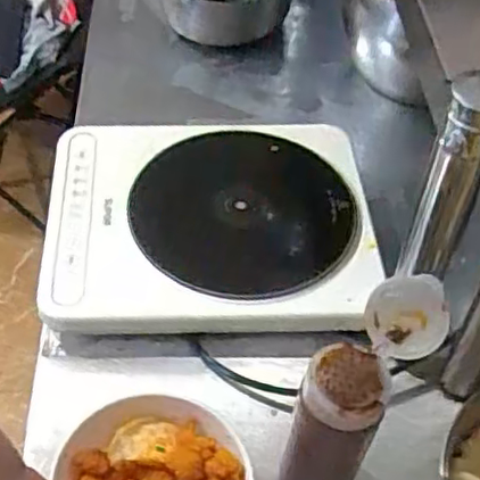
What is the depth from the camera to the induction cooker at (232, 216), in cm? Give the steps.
Edges: (44, 234), (374, 229)
True span across the line of sight ≈ 32.9 cm
Span in the image = √((374 − 44)² + (234 − 229)²) = 330 px
Focal length ≈ 720 px
Depth = focal length × true span / span in the image = 720 × 32.9 / 330 = 71.8 cm
